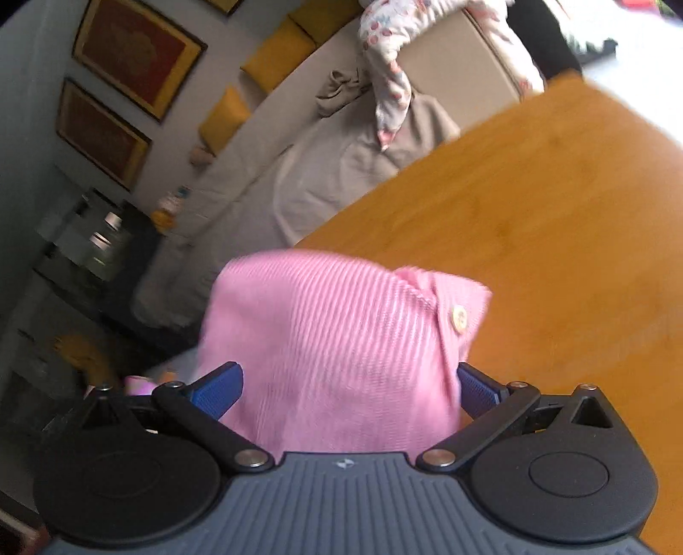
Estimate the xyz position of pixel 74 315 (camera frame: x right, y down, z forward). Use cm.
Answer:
(-235.6, 21.0, 201.8)

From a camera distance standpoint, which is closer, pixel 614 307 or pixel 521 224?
pixel 614 307

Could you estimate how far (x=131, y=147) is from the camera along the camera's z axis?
187.2 cm

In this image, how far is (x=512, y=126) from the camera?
24.2 cm

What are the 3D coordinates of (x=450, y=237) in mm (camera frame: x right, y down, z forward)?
(79, -40, 229)

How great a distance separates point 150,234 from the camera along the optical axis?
7.931ft

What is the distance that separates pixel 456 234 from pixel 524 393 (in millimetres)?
164

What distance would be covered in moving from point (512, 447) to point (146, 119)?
8.152ft

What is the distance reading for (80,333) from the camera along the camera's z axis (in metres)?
1.764

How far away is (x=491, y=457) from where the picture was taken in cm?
5.4

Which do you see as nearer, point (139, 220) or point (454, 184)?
point (454, 184)

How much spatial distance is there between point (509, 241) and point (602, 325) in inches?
3.40

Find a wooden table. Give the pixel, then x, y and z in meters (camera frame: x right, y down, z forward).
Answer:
[555,214], at (0.134, -0.049, 0.167)

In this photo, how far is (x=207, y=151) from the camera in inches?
70.50

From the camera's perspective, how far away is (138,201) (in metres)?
2.345

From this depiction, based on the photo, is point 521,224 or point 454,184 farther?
point 454,184

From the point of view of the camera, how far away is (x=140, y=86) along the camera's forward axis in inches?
56.84

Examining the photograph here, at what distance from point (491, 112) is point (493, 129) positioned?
51.1 cm
